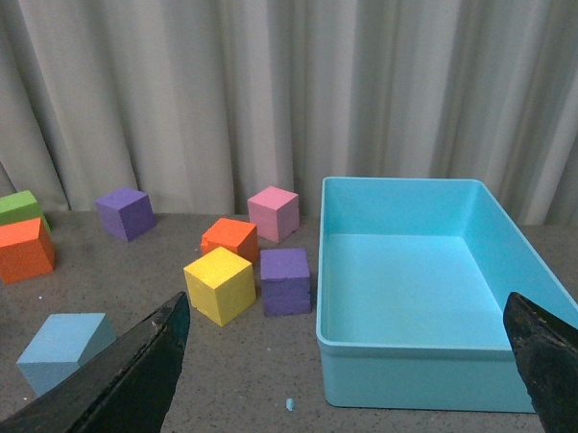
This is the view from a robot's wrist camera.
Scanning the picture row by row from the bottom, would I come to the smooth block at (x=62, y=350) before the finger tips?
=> Yes
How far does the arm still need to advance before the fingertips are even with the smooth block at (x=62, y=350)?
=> About 16.5 centimetres
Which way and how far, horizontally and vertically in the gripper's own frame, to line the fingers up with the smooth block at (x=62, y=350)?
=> 23.6 centimetres left, 21.4 centimetres down
